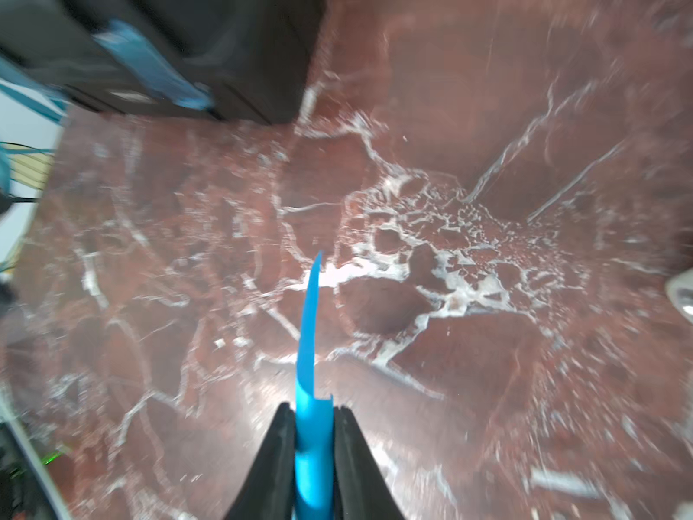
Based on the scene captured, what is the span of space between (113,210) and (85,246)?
2.91 inches

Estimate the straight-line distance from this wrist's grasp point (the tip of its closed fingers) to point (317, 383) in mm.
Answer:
170

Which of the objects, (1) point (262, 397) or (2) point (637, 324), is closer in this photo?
(2) point (637, 324)

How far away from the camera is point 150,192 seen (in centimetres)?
35.2

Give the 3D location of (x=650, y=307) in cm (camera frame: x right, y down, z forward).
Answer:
(18.1, 2.7, 20.0)

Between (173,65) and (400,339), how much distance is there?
0.26 metres

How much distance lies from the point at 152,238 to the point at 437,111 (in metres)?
0.34

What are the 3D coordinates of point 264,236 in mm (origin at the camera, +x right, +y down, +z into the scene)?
(-85, -22, 291)

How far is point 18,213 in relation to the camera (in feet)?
1.53

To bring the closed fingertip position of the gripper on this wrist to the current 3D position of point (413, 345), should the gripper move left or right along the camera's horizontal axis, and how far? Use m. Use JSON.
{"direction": "right", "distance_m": 0.062}

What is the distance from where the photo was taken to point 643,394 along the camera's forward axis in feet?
0.64

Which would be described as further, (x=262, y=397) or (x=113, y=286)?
(x=113, y=286)

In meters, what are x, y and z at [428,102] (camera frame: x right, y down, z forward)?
(0.067, -0.123, 0.254)

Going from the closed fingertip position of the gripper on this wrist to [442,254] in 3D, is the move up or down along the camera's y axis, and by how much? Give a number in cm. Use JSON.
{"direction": "up", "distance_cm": 5.4}

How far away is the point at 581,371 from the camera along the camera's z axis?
20.6 cm

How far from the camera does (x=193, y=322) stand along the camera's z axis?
0.31 metres

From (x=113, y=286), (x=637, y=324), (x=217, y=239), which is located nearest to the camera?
(x=637, y=324)

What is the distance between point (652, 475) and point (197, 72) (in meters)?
0.38

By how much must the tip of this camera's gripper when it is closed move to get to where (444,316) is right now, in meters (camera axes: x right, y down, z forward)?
(0.084, -0.010, 0.138)

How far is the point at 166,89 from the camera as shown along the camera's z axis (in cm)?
23.1

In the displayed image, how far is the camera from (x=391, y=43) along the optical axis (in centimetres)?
26.9

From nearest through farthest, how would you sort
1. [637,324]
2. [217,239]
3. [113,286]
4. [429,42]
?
[637,324]
[429,42]
[217,239]
[113,286]

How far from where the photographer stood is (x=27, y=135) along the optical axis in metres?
0.45

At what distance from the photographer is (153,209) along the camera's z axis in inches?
13.66

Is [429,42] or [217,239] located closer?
[429,42]

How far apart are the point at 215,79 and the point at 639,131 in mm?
291

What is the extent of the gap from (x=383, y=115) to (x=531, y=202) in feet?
0.44
